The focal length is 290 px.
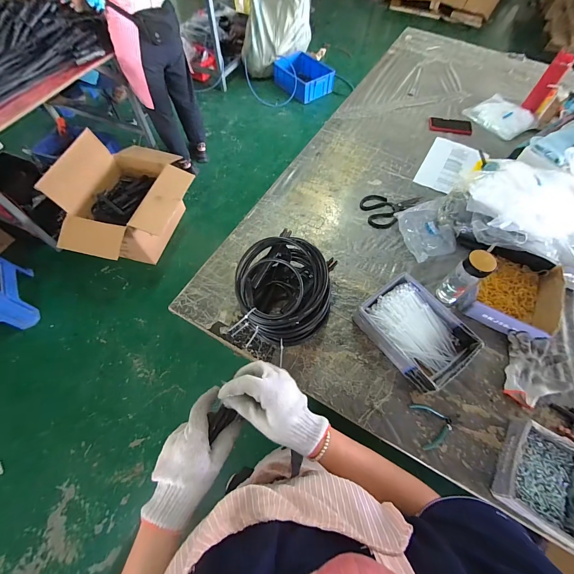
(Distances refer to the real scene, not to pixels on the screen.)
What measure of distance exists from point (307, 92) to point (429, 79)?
54.16 inches

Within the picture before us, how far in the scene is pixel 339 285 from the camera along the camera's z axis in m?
0.825

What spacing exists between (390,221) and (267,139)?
64.98 inches

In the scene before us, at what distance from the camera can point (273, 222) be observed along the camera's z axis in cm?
93.2

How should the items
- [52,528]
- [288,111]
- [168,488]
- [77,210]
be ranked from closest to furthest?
[168,488] < [52,528] < [77,210] < [288,111]

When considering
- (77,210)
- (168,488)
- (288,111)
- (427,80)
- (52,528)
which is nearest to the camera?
(168,488)

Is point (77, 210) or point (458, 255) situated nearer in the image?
point (458, 255)

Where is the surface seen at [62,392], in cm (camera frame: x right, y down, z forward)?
(-108.8, 51.0, 139.3)

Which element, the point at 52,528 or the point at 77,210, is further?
the point at 77,210

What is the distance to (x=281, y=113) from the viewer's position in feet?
7.783

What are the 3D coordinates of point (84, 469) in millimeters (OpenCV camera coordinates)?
(-870, 785, 1233)

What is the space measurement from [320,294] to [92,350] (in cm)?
138.5

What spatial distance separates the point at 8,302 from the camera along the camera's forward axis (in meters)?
1.443

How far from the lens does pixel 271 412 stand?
376 mm

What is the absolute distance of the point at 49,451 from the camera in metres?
1.263

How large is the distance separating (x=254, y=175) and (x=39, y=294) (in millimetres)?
1509

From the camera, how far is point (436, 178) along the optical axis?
3.366ft

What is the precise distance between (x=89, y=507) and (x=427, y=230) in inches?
65.90

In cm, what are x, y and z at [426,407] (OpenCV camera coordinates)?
(32.7, 28.2, 67.4)

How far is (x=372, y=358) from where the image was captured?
2.401 ft

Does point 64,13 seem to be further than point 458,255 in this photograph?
Yes

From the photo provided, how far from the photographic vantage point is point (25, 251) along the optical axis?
1703 millimetres

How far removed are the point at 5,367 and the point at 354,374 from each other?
5.715ft
